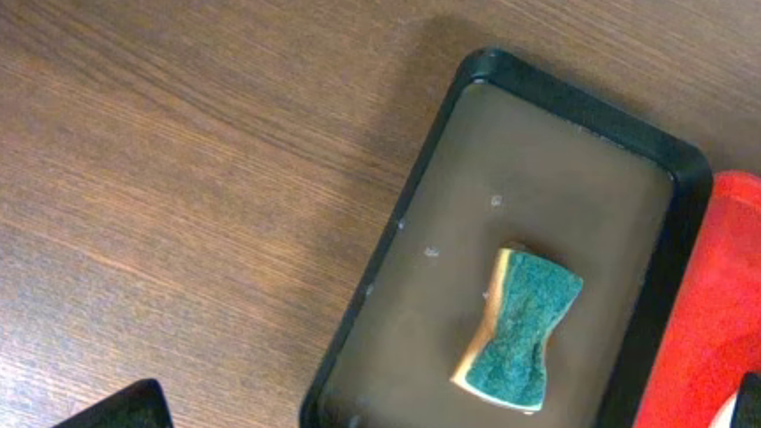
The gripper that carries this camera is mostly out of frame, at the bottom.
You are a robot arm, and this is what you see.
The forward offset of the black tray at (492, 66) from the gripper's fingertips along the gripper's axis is 13 inches.
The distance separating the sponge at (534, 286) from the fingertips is 11 inches.
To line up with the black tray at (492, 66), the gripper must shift right.
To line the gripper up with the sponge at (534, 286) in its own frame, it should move 2 inches right and 5 inches down.
